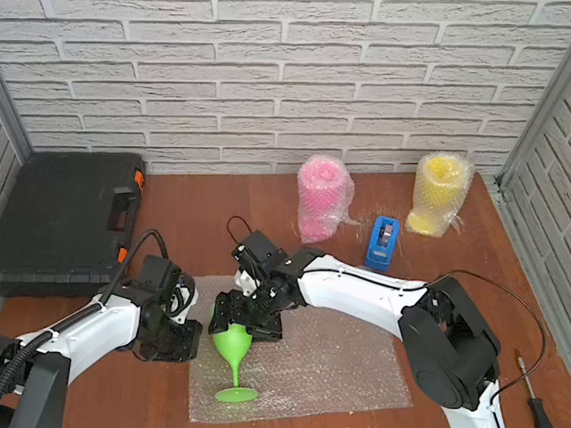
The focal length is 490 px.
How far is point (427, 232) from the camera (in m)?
1.112
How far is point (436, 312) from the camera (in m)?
0.591
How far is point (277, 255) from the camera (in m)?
0.780
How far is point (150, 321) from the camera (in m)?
0.686
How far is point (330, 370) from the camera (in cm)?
91.2
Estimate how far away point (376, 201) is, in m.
1.178
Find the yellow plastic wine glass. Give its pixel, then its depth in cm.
(438, 191), 99.2 cm
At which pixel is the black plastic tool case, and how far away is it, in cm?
(62, 227), 103.0 cm
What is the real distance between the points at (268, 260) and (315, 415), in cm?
30.4
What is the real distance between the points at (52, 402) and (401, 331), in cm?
36.2
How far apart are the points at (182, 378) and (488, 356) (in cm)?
53.6
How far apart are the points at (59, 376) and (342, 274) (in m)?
0.367
